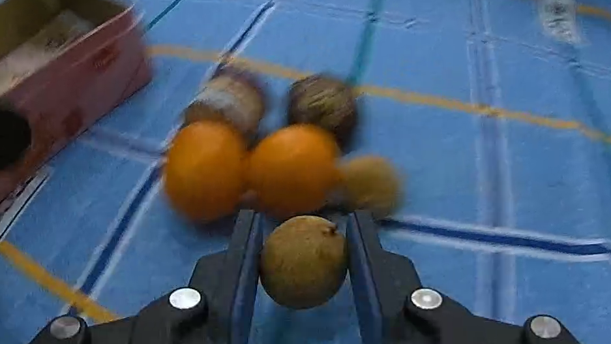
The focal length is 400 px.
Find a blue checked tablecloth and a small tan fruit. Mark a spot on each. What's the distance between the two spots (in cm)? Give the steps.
Blue checked tablecloth: pixel (525, 192), depth ≈ 15.9 cm
Small tan fruit: pixel (372, 185), depth ≈ 14.8 cm
Difference in the image plane ≈ 7.5 cm
Depth difference = 15.9 - 14.8 = 1.1 cm
Total distance = sqrt(difference in the image plane^2 + depth difference^2) = sqrt(7.5^2 + 1.1^2) = 7.6 cm
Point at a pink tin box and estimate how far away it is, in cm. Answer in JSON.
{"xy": [81, 61], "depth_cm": 18.4}
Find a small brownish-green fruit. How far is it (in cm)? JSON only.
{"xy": [304, 262], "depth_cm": 10.5}
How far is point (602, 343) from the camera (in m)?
0.101
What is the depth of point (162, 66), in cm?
24.1
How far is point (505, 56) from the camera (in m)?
0.239
